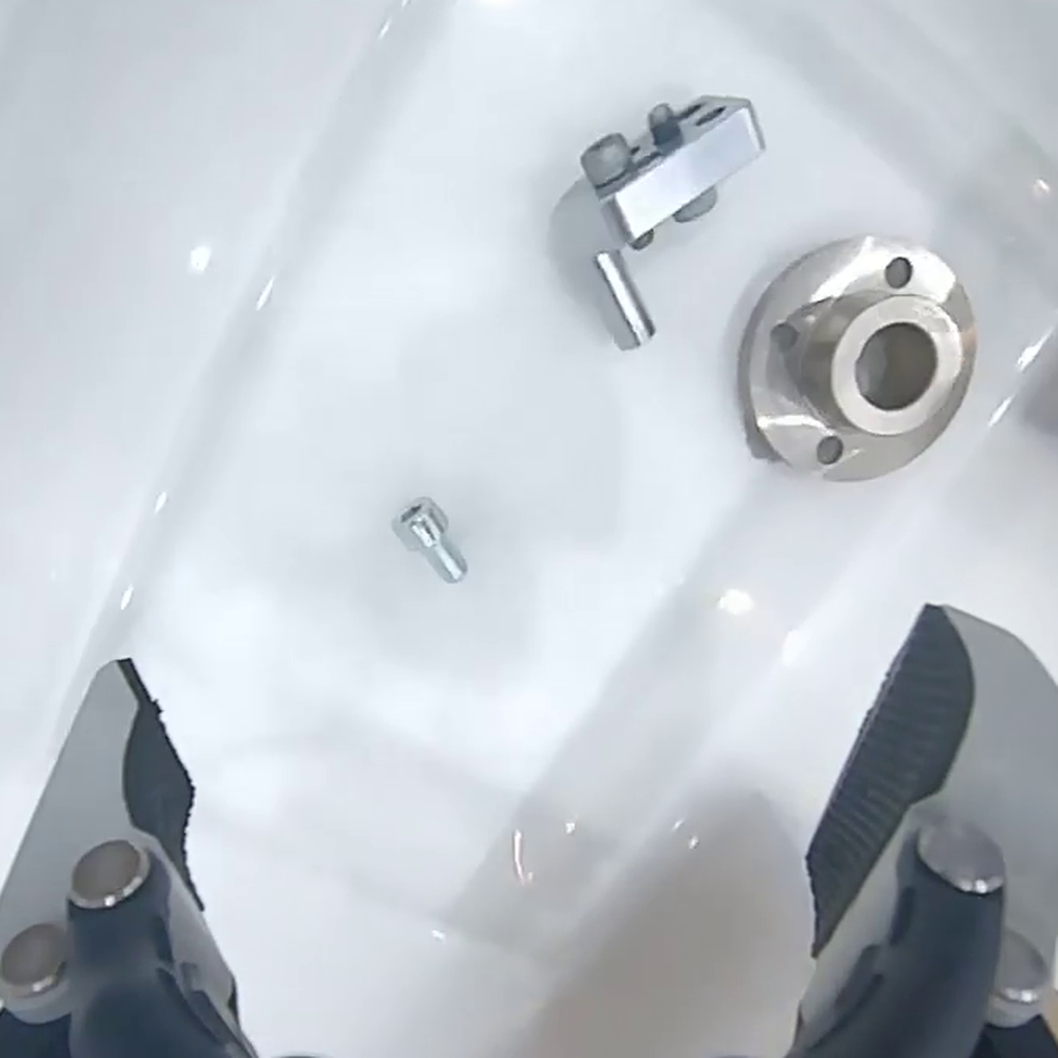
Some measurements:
Ignore everything else; how wide is the round flange @ 858,344? Use mm. Answer in a sentence. -> I'd say 56mm.
Distance, the round flange @ 858,344 to the bolt @ 424,529? Use mm. Tell me briefly. -> 113mm or so.
Tell me how far into the scene the round flange @ 858,344 sits, measured from the camera. Use mm. Tell me briefly. -> Approximately 171mm.
